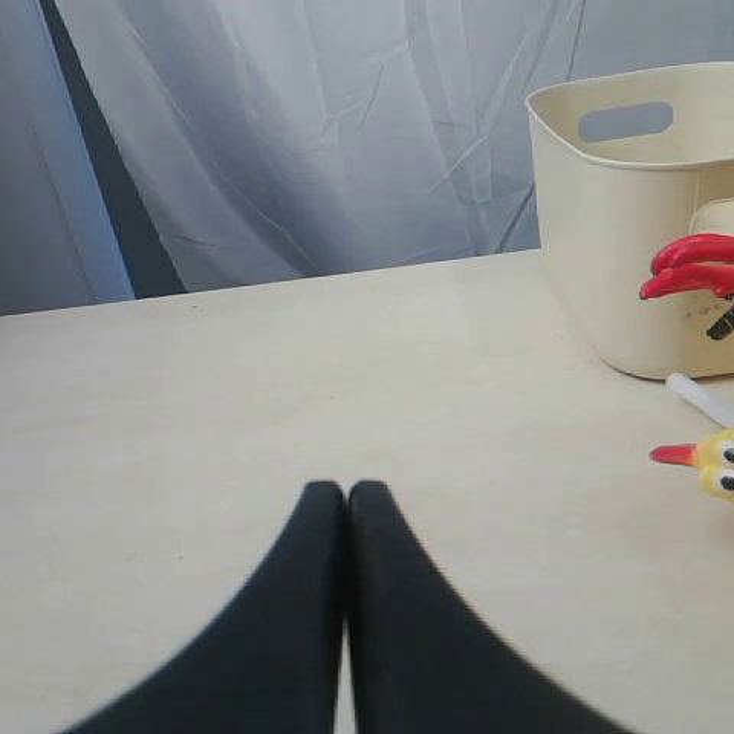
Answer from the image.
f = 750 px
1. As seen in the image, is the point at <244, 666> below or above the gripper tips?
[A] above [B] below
B
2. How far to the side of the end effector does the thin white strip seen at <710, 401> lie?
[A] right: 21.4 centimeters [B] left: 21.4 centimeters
A
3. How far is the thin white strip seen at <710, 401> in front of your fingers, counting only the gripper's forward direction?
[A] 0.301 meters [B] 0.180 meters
A
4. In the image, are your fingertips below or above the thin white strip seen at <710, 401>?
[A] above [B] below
B
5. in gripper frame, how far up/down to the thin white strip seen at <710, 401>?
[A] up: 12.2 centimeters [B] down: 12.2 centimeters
B
